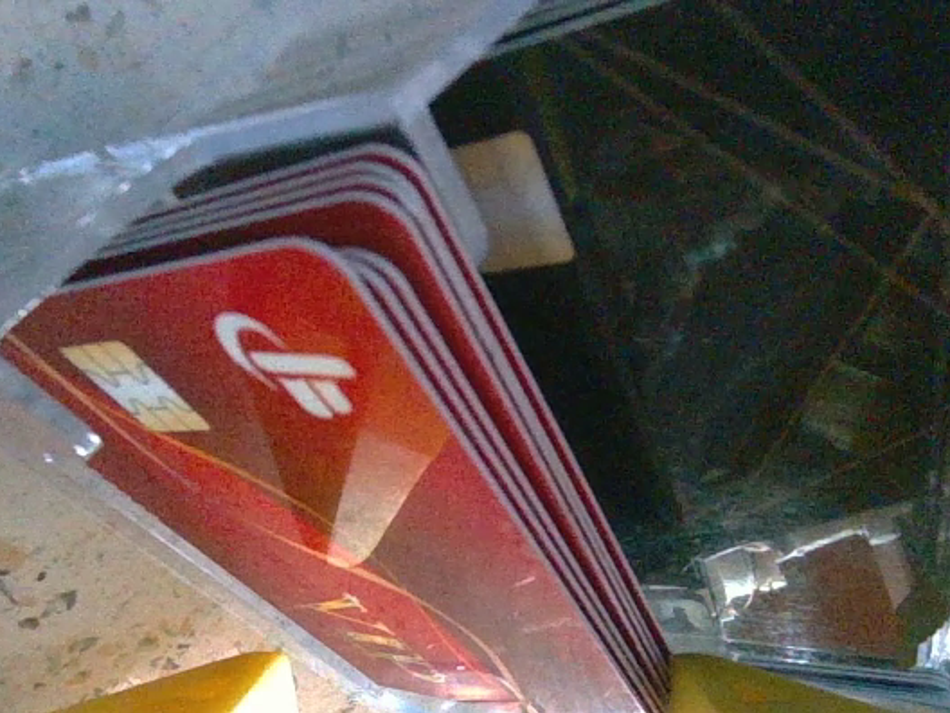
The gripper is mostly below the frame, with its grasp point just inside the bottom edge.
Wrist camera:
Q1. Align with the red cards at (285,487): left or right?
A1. left

